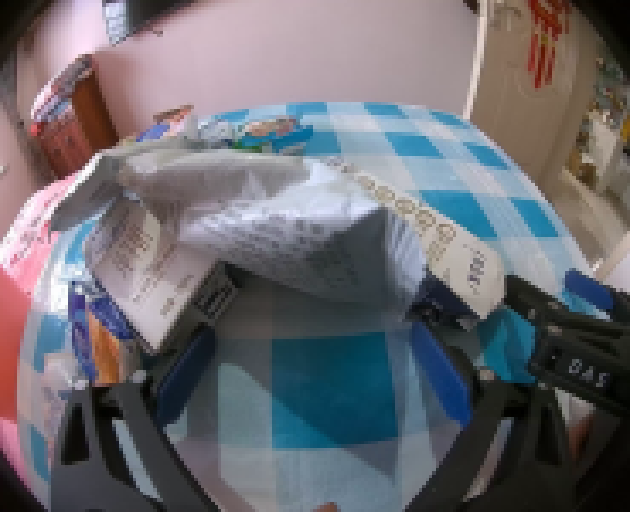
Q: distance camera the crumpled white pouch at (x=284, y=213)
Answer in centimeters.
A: 5.5
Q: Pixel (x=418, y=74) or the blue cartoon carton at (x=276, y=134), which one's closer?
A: blue cartoon carton at (x=276, y=134)
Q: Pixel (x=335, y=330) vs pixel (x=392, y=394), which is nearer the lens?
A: pixel (x=392, y=394)
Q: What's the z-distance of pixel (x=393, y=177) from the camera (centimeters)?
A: 19.1
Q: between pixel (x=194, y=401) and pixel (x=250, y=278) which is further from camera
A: pixel (x=250, y=278)
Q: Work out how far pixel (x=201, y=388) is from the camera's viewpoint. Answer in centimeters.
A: 9.8
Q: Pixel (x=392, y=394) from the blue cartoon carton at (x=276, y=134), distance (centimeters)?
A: 19.7
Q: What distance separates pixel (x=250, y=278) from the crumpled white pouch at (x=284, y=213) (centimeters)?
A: 8.7
